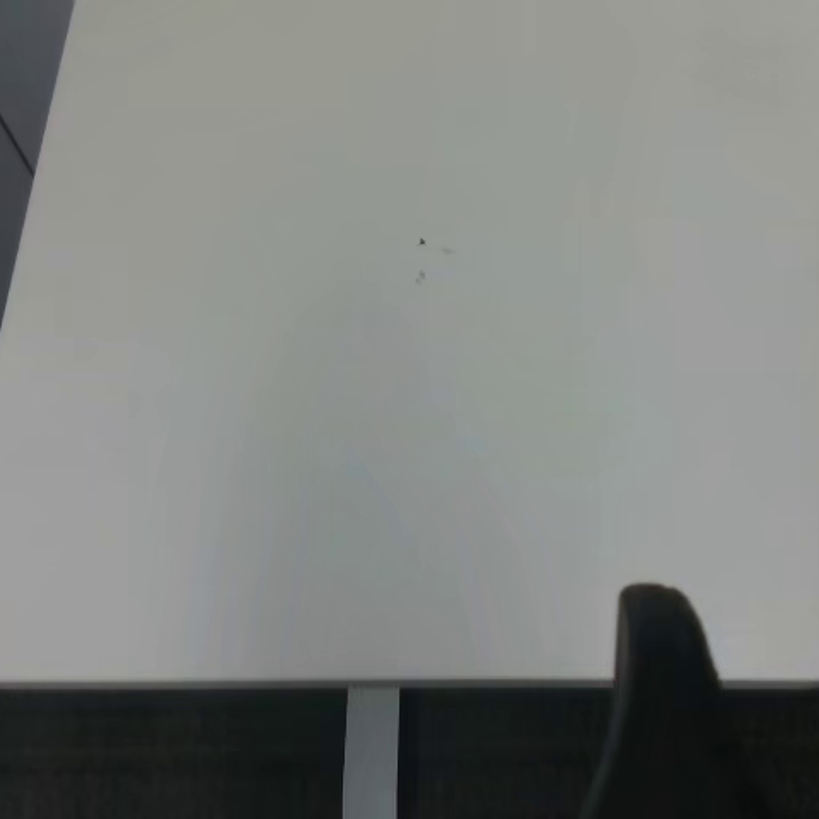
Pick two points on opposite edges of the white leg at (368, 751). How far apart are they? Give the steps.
True span ≈ 6.4 cm
Opposite edges: (346, 751), (398, 753)
Span in pixels = √((398 - 346)² + (753 - 751)²) = 52 px
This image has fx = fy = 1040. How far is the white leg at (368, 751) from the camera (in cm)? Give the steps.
Depth = focal length · true span / span in pixels = 1040 · 6.4 / 52 = 128.0 cm
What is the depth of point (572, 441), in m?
0.509
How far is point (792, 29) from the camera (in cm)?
61.7
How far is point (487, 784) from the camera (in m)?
1.265
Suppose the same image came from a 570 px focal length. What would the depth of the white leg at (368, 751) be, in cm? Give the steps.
Depth = focal length · true span / span in pixels = 570 · 6.4 / 52 = 70.2 cm
